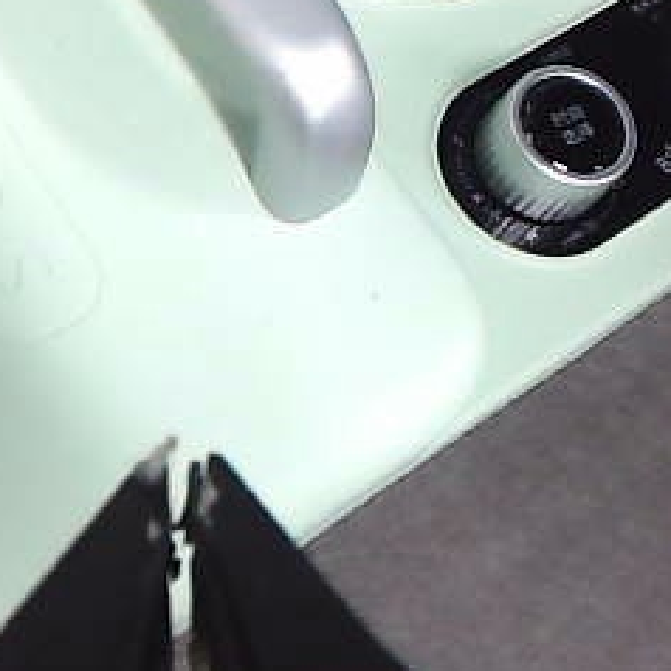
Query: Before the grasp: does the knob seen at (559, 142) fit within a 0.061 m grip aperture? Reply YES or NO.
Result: YES.
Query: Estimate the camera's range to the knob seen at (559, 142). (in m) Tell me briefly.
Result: That's 0.305 m.
